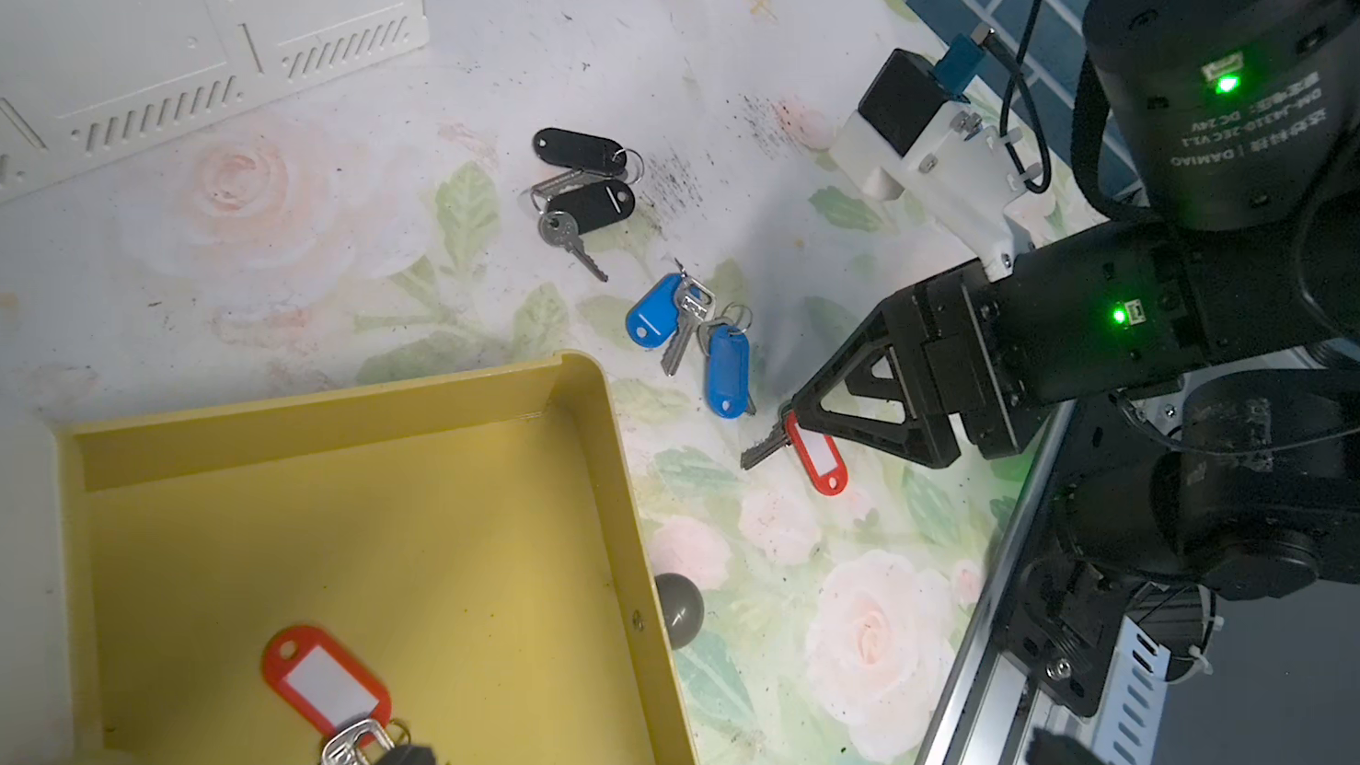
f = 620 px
depth to the blue tag seen at <728, 345>	33 centimeters
the red-tagged key seen at <316, 675> max extent	4 centimeters
range to the red-tagged key seen at <316, 675>	22 centimeters
